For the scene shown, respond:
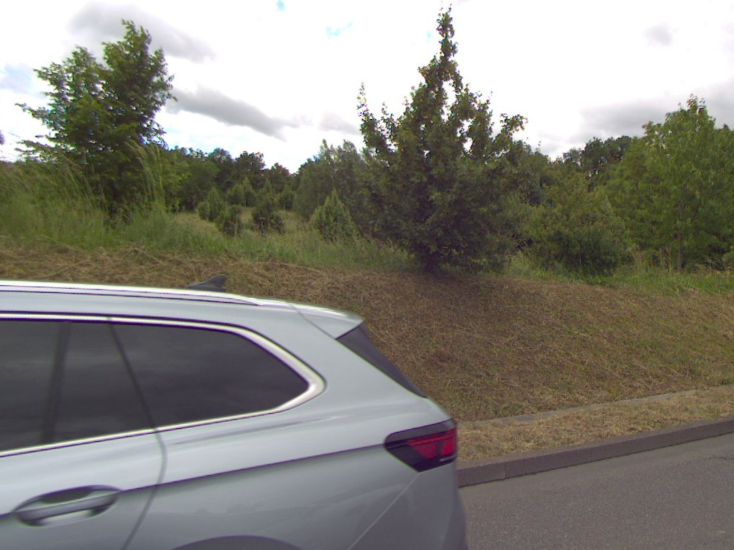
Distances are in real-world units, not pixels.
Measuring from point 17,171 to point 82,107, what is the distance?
156cm

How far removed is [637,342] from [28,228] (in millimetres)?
8035

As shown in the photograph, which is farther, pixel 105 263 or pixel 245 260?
pixel 245 260

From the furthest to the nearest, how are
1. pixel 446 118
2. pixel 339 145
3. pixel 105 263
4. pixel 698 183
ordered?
pixel 339 145 > pixel 698 183 > pixel 446 118 > pixel 105 263

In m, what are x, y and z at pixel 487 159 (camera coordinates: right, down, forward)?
(1.52, -1.39, 8.32)

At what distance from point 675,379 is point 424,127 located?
16.1 feet

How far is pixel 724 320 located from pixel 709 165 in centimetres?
525

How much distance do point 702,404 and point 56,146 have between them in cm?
879

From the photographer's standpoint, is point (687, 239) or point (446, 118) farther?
point (687, 239)

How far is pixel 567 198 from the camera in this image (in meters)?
12.6

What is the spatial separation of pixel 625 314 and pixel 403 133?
15.2 ft

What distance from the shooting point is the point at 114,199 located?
34.4 feet

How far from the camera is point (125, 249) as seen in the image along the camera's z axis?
785cm

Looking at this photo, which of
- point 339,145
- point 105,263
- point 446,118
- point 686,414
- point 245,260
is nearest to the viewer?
point 686,414

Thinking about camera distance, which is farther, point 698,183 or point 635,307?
point 698,183

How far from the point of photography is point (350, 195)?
236ft

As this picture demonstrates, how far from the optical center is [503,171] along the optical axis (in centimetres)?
849

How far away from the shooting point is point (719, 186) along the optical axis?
15.7 metres

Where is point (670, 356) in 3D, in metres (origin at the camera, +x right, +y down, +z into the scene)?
(4.50, 1.15, 9.47)

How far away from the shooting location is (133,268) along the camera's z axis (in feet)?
24.8

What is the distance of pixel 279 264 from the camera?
8.66 m

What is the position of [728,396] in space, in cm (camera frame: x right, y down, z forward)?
(443, 144, 777)

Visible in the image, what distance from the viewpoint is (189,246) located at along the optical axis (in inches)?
328
